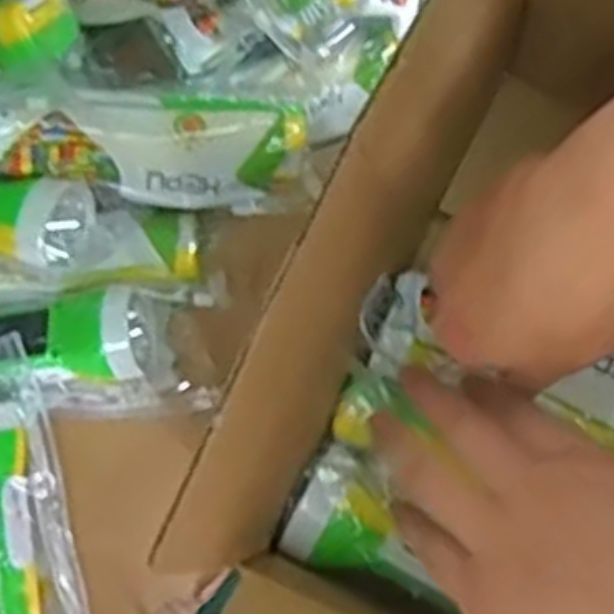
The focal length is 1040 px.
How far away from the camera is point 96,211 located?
600 millimetres

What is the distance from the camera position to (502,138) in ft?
1.717

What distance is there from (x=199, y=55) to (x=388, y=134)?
0.889 feet

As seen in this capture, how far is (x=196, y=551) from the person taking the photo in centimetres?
34.4

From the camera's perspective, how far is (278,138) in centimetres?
58.6

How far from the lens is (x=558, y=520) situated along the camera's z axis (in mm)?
340

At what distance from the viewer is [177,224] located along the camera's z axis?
0.615 metres

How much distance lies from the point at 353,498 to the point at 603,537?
0.150 meters

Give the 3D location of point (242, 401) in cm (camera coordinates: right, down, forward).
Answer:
(-2.0, 2.9, 33.4)

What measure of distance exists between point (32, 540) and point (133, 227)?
18.2cm

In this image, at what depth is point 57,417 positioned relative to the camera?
61.6 centimetres

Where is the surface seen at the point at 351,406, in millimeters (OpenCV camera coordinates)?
(21, 44, 466)

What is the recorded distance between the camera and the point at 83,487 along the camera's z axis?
2.027ft

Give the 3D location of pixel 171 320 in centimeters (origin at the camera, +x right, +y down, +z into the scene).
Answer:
(-7.7, 0.7, 62.0)

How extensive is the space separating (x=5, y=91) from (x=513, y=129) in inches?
10.27

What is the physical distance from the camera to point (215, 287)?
60.6cm
